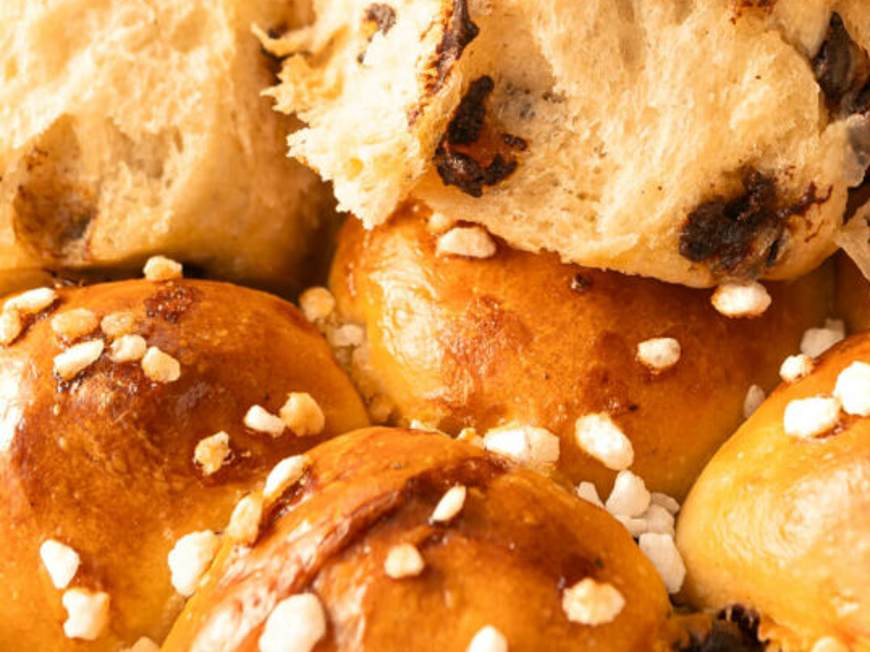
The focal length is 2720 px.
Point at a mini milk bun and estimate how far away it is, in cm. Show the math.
Pixel: (563, 347)
Endpoints: (340, 306), (772, 385)
Size in pixels = √((772 - 340)² + (385 - 306)²) = 439 px
Real size ≈ 4.6 cm
Distance from the camera = focal length · real size / size in pixels = 2720 · 4.6 / 439 = 28.5 cm
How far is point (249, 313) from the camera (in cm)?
29.1
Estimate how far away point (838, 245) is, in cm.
29.0
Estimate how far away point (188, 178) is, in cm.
29.6
